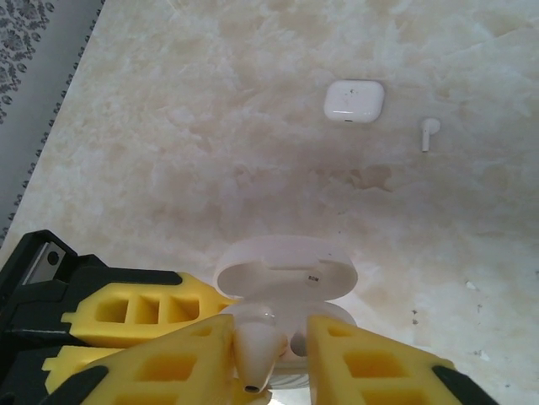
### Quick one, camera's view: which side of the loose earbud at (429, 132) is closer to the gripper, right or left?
left

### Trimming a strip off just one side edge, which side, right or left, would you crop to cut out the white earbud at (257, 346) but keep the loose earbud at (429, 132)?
left

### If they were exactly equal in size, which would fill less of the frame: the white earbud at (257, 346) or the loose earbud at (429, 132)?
the loose earbud

